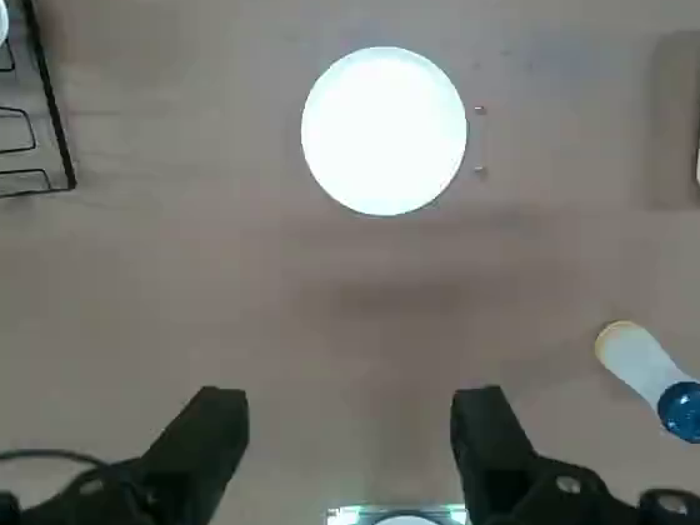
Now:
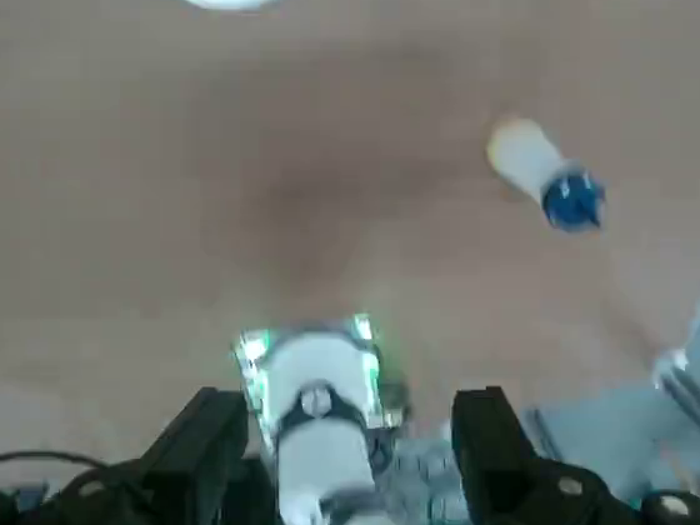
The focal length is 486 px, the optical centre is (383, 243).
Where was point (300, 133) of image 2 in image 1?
[423, 316]
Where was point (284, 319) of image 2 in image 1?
[380, 493]
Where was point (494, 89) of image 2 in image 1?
[603, 292]
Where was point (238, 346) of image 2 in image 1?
[331, 516]
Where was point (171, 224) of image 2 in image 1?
[296, 384]
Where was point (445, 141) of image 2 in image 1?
[555, 335]
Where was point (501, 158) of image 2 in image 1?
[611, 356]
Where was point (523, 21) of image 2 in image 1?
[631, 237]
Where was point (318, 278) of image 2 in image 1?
[419, 454]
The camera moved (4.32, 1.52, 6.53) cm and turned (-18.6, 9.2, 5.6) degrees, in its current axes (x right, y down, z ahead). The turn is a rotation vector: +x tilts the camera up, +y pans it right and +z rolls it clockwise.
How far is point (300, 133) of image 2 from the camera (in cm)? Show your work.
In image 1: (423, 316)
Lens distortion: small
With the camera's turn undone = (423, 316) rotated by (18.6, -9.2, -5.6) degrees = (343, 156)
Parallax in x = 343 − 300 = 43 px
Pixels from centre = 343 − 383 = -40 px
Depth = (focal length × move right − pixels from centre × move ahead) / parallax = (486 × 4.32 − (-40) × 6.53) / 43 = (2099.52 − (-261.2)) / 43 = 2360.72 / 43 = 54.9 cm
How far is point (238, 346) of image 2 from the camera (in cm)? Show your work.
In image 1: (331, 516)
Lens distortion: small
With the camera's turn undone = (331, 516) rotated by (18.6, -9.2, -5.6) degrees = (278, 346)
Parallax in x = 278 − 238 = 40 px
Pixels from centre = 278 − 383 = -105 px
Depth = (focal length × move right − pixels from centre × move ahead) / parallax = (486 × 4.32 − (-105) × 6.53) / 40 = (2099.52 − (-685.65)) / 40 = 2785.17 / 40 = 69.6 cm
